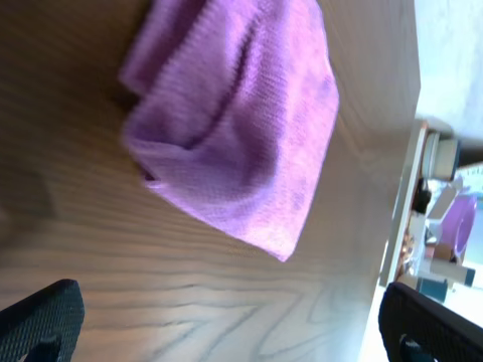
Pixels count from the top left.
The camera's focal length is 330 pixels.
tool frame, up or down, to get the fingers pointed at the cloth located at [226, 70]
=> Up.
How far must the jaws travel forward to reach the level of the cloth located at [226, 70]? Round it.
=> Roughly 2 inches.
